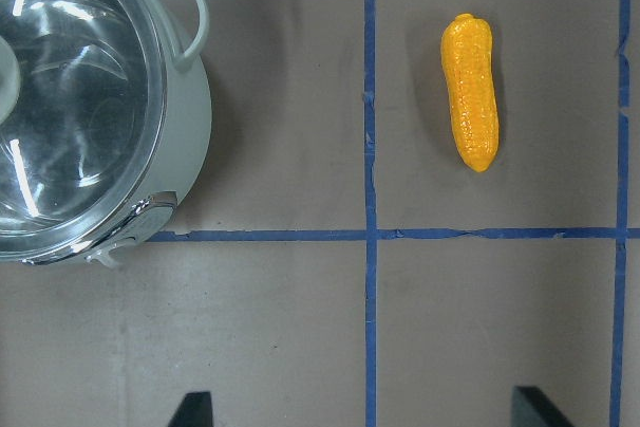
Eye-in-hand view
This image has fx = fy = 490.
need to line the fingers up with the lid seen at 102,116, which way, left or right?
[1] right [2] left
2
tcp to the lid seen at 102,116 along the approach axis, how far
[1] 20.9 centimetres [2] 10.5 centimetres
1
